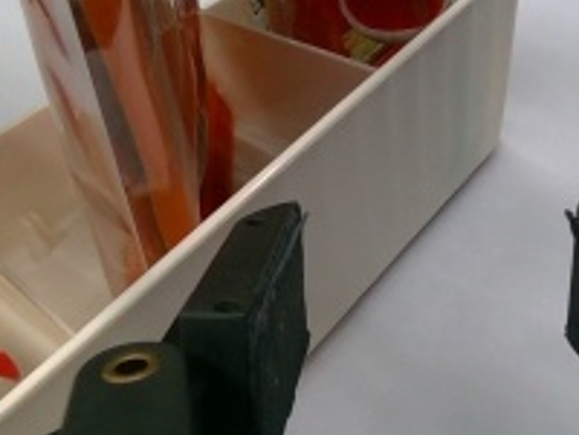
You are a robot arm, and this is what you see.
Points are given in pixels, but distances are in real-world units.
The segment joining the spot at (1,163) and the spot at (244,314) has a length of 21 centimetres.
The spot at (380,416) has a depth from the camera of 20 centimetres.
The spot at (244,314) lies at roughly 7 centimetres from the camera.
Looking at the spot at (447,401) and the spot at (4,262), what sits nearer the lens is the spot at (447,401).
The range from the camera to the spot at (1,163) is 25 centimetres.
